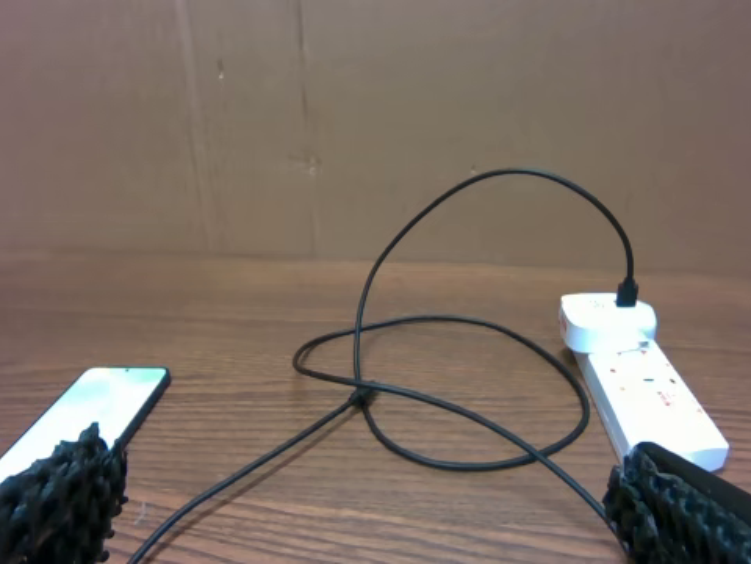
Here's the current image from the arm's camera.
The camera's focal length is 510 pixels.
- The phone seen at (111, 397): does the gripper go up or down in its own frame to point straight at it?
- Down
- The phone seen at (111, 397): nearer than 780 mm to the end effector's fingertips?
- Yes
